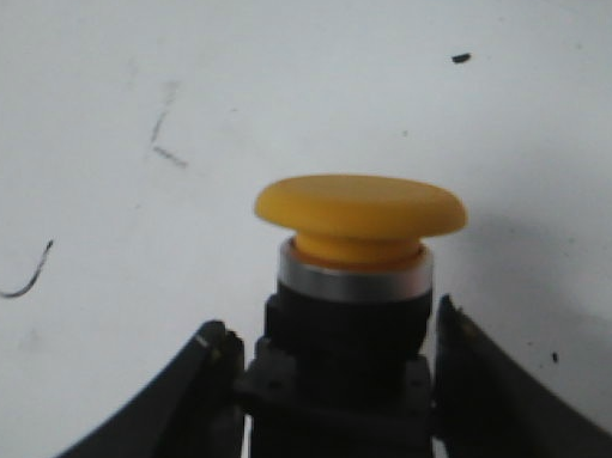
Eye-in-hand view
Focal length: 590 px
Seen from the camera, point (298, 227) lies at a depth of 10.1 cm.
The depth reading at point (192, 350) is 10.1 cm.
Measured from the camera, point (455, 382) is 10.6 cm away.
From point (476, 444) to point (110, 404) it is 20.0 cm.
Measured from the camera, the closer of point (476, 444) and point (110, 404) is point (476, 444).
